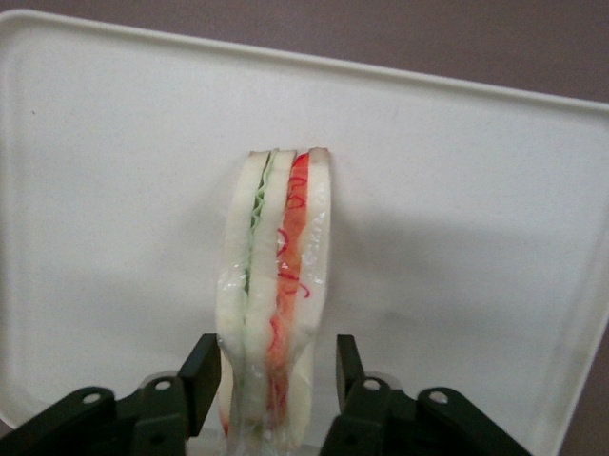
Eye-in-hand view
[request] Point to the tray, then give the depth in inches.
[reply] (457, 208), 8.4 inches
